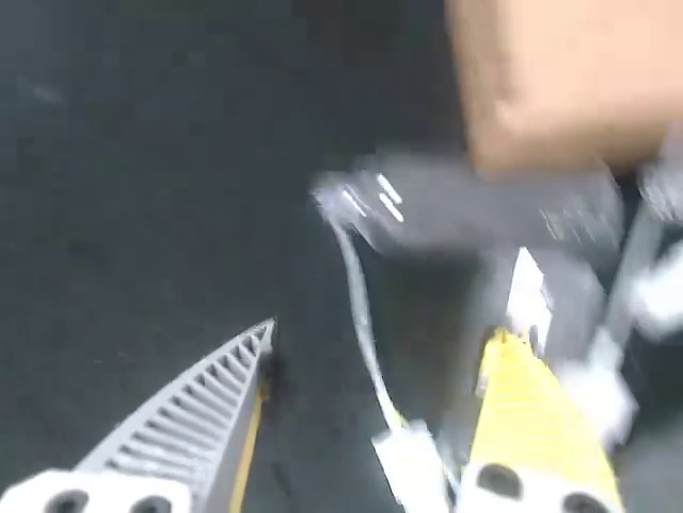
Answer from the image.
Operator: What's the depth of pixel (x=672, y=393) in this frame?
[A] 35 centimeters
[B] 19 centimeters
Robot: [B] 19 centimeters
Operator: Find the depth of pixel (x=386, y=129).
[A] 13 centimeters
[B] 26 centimeters
[C] 7 centimeters
[D] 52 centimeters
Robot: [B] 26 centimeters
Operator: Which lies at a shorter distance from the camera: pixel (x=363, y=412) or pixel (x=303, y=248)?
[A] pixel (x=303, y=248)
[B] pixel (x=363, y=412)
Robot: [B] pixel (x=363, y=412)
Operator: So how far away from us is pixel (x=367, y=135) in this picture?
[A] 40 centimeters
[B] 17 centimeters
[C] 26 centimeters
Robot: [C] 26 centimeters
Operator: Estimate depth: pixel (x=417, y=288).
[A] 23 centimeters
[B] 9 centimeters
[C] 15 centimeters
Robot: [A] 23 centimeters
Operator: How distant is pixel (x=303, y=248) from pixel (x=566, y=358)?
[A] 24 centimeters
[B] 44 centimeters
[C] 79 centimeters
[D] 13 centimeters
Robot: [D] 13 centimeters
Operator: From the viewpoint of this shot, is pixel (x=566, y=358) under 9.2 centimeters away?
[A] Yes
[B] No
Robot: [B] No
